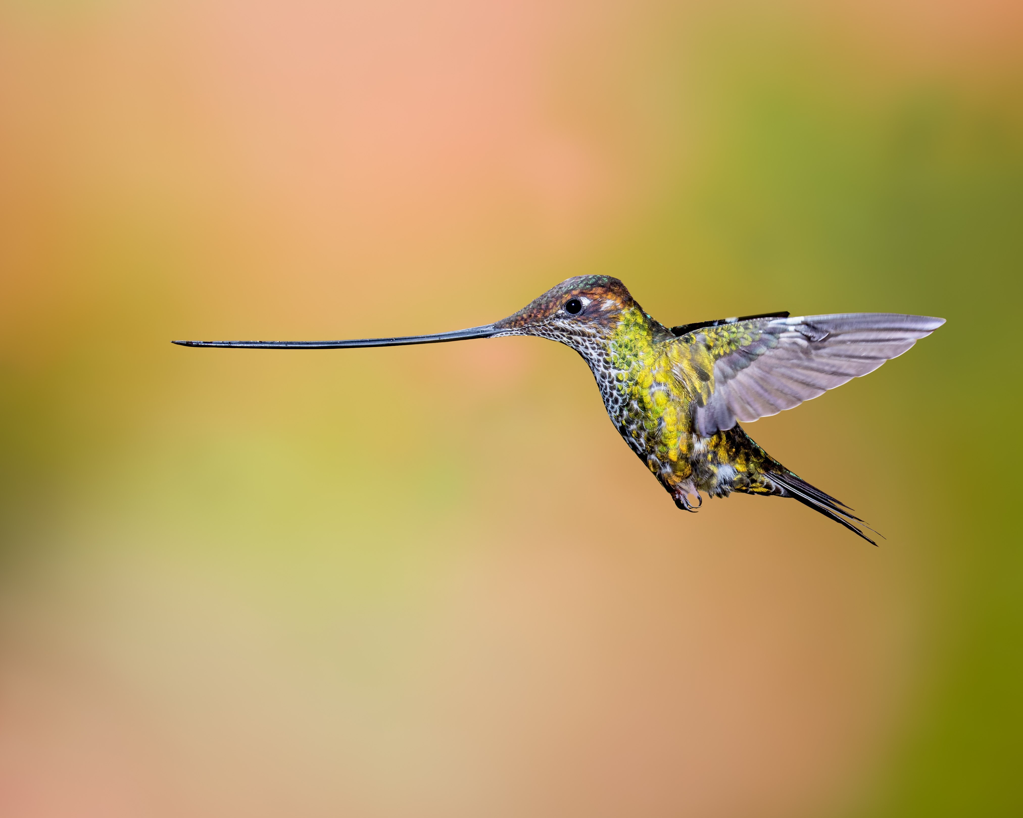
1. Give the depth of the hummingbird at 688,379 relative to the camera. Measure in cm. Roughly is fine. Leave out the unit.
34
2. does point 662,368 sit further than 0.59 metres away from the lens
no
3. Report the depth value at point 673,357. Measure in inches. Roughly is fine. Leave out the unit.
13
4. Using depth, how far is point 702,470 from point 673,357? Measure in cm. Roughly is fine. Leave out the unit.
3
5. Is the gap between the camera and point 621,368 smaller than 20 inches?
yes
